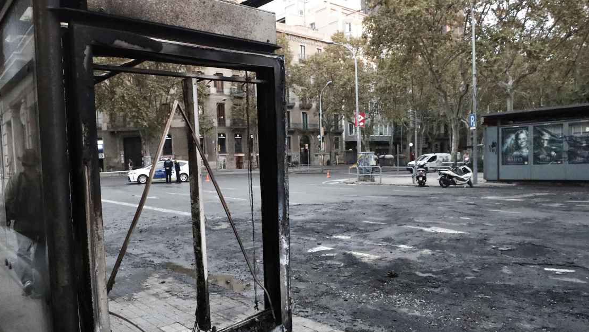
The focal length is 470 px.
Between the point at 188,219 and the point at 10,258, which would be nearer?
the point at 10,258

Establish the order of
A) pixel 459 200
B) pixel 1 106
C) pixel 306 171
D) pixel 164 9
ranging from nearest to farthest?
pixel 164 9
pixel 1 106
pixel 459 200
pixel 306 171

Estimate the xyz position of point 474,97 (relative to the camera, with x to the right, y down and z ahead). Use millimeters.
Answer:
(7482, -2868, 21087)

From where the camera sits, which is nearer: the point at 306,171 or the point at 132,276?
the point at 132,276

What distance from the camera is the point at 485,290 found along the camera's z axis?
5.39m

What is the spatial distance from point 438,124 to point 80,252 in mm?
59807

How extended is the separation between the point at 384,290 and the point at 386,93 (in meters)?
39.3

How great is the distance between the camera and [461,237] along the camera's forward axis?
834 centimetres

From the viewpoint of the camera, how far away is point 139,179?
25881 mm

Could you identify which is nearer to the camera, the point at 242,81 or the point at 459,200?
the point at 242,81

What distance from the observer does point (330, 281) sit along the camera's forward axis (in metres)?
5.76

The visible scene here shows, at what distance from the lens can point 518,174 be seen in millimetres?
20394

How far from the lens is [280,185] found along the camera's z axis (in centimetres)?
317

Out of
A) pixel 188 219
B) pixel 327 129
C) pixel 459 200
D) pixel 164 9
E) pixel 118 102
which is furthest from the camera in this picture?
pixel 327 129

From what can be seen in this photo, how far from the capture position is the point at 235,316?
440 centimetres

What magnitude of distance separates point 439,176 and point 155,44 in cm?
1952

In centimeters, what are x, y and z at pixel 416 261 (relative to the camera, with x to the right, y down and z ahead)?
(165, 132, 668)

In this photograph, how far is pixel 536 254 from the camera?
23.1 ft

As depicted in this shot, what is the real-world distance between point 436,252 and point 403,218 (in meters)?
3.63

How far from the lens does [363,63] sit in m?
48.1

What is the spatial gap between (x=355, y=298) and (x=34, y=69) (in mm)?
4009

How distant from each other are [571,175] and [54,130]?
66.2 feet

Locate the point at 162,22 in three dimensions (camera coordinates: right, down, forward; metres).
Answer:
(-0.70, -0.76, 2.44)
